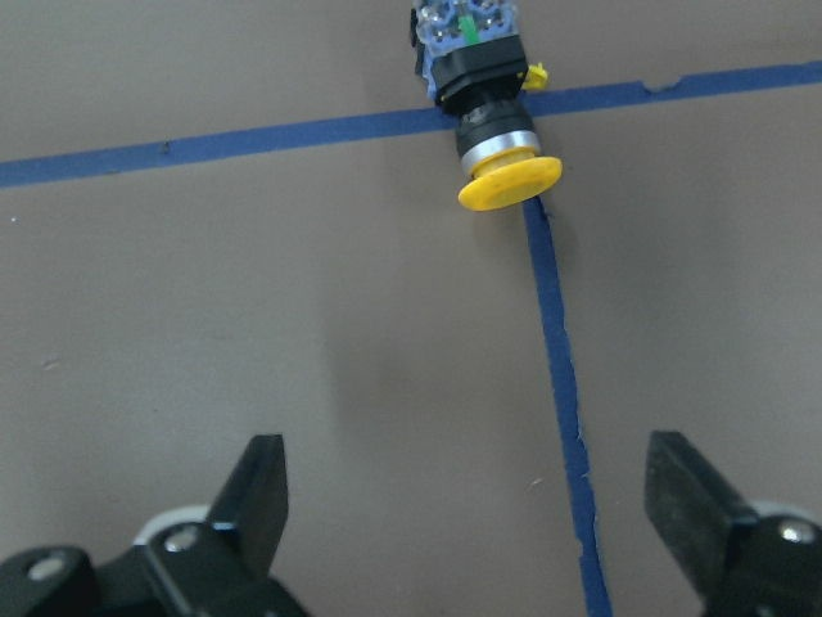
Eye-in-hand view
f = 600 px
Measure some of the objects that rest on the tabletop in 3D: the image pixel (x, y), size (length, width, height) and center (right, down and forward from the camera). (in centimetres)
- yellow push button switch: [501, 185], [3.5, 1.3, 3.7], [3.4, -4.4, 22.0] cm

